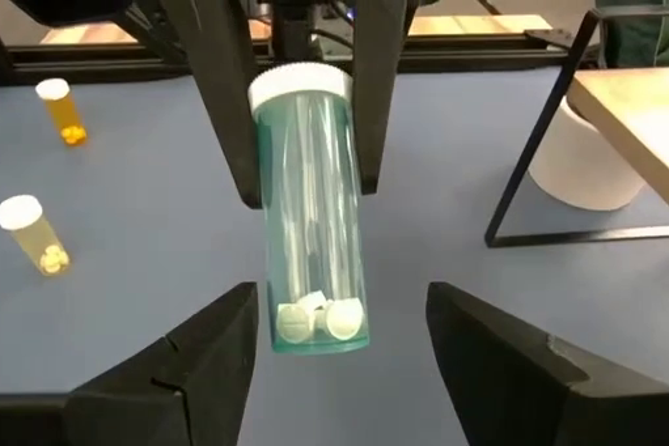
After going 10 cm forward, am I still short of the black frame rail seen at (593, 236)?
yes
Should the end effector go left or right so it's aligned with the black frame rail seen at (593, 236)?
right
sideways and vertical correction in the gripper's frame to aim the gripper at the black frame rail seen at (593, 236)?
right: 22.4 cm and down: 7.1 cm
